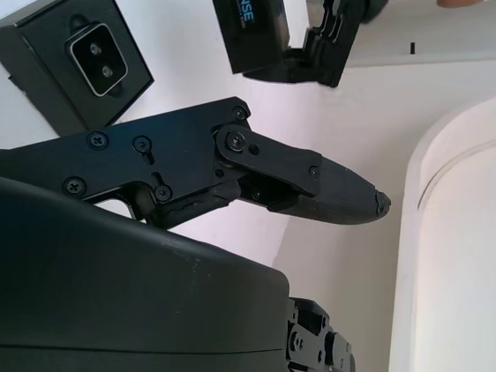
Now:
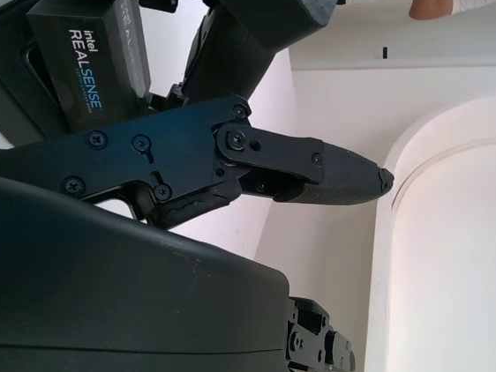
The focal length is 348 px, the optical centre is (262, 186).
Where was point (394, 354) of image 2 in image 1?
[421, 351]
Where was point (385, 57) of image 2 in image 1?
[412, 53]
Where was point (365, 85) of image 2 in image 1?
[392, 82]
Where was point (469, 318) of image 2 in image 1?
out of view
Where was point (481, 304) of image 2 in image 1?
out of view
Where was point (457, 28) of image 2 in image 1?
[489, 21]
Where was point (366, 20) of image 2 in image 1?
[393, 17]
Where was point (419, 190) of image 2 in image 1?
[448, 186]
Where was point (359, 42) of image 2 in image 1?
[386, 39]
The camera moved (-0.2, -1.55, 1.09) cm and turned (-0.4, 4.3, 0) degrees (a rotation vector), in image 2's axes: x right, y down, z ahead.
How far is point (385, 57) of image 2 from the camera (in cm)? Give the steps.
Match in image 1: (412, 53)
Lens distortion: small
Corrected for the turn = (412, 53) rotated by (0.4, -4.3, 0) degrees = (382, 54)
Parallax in x = 382 - 385 = -3 px, too small to triangulate
Depth ≈ 123.3 cm
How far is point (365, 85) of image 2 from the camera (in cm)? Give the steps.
Match in image 1: (392, 82)
Lens distortion: small
Corrected for the turn = (392, 82) rotated by (0.4, -4.3, 0) degrees = (363, 82)
Parallax in y = 82 - 85 = -3 px, too small to triangulate
Depth ≈ 115.0 cm
